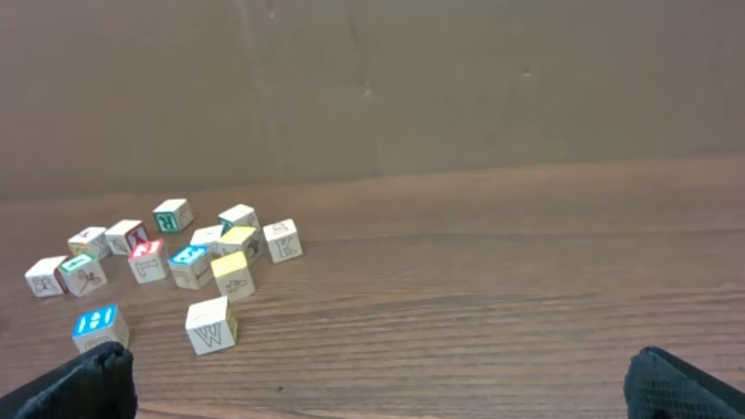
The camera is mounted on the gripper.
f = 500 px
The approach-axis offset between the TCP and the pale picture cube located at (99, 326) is 241 mm.
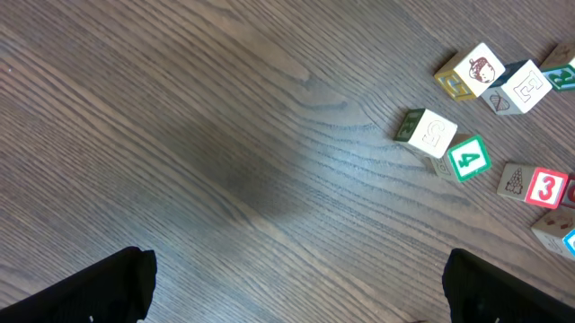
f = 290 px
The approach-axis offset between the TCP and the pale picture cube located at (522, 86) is 158 mm.
